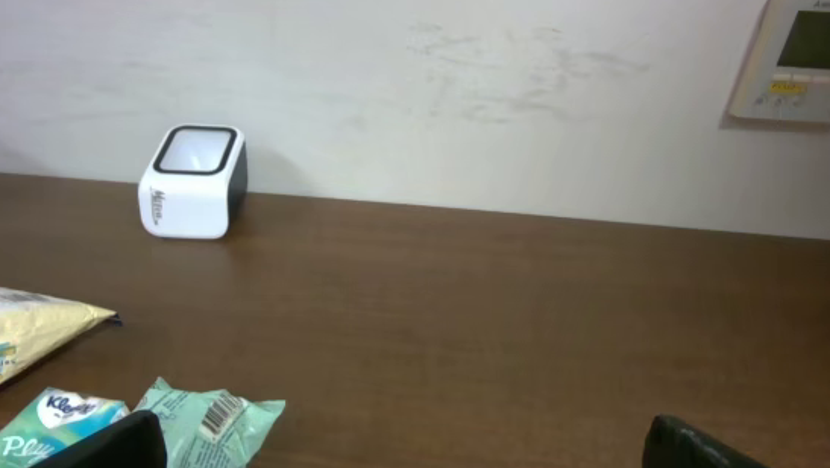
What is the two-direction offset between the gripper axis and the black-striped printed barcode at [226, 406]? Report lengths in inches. 3.8in left, 4.5in down
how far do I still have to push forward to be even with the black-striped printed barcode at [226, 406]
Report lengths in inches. 5.5in
